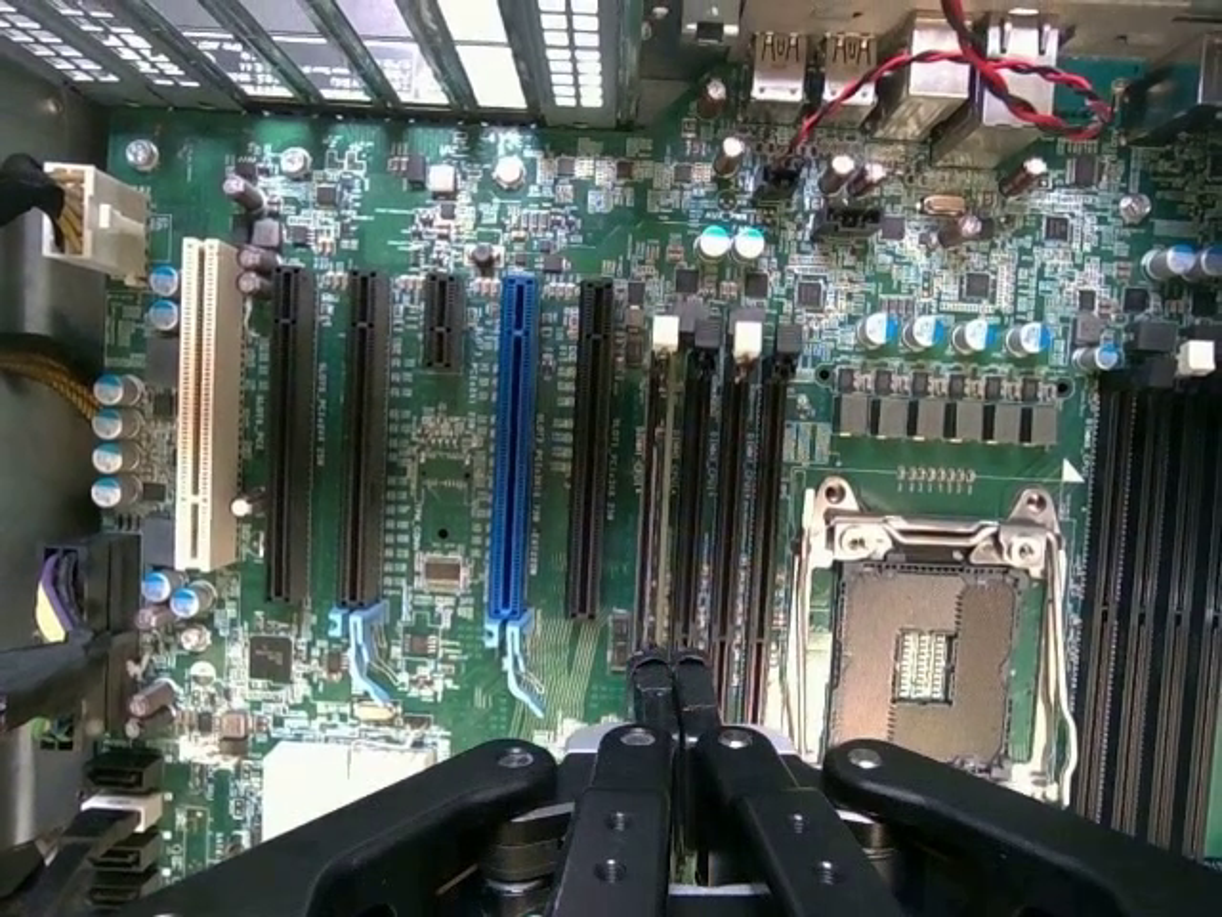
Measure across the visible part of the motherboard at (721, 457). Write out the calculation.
True span ≈ 27.1 cm
Edges: (98, 497), (1095, 434)
Span in the image = √((1095 - 98)² + (497 - 434)²) = 999 px
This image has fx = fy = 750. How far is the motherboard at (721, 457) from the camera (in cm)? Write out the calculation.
Distance = focal length · true span / span in the image = 750 · 27.1 / 999 = 20.3 cm
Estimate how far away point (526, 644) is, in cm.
20.9
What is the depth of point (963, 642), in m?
0.21
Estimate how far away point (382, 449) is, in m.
0.20
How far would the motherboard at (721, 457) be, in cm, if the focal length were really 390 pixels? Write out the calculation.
Distance = focal length · true span / span in the image = 390 · 27.1 / 999 = 10.6 cm
